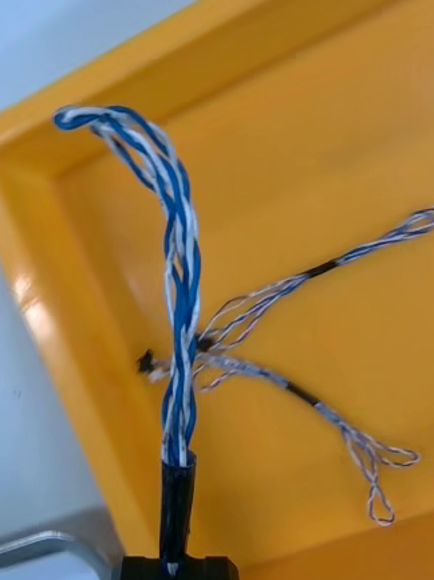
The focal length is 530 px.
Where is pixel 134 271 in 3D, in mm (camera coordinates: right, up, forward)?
(-50, 11, 318)

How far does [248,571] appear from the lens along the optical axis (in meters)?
0.314

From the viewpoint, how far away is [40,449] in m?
0.334

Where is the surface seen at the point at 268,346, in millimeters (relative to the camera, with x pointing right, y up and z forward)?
(29, -33, 308)

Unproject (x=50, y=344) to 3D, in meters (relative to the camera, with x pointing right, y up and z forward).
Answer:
(-0.083, -0.027, 0.257)

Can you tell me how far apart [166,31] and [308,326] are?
0.168 metres

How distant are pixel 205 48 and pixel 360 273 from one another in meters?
0.142

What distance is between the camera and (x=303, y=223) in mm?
302

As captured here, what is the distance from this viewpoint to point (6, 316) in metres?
0.333

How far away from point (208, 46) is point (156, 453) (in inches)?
8.56

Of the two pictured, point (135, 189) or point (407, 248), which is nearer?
point (407, 248)

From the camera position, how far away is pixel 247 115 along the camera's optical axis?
304 millimetres

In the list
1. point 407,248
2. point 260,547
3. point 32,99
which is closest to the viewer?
point 32,99

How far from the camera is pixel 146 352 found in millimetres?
313

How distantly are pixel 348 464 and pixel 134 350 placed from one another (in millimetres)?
142

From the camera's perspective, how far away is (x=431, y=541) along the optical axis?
27.9 cm

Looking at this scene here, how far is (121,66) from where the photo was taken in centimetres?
24.7

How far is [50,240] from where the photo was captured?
289 millimetres

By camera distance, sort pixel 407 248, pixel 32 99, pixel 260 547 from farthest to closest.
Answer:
pixel 260 547 > pixel 407 248 > pixel 32 99

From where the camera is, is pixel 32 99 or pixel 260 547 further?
pixel 260 547

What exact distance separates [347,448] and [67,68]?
0.280m

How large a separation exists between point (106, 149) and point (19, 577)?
287 millimetres

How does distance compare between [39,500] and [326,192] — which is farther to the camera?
[39,500]
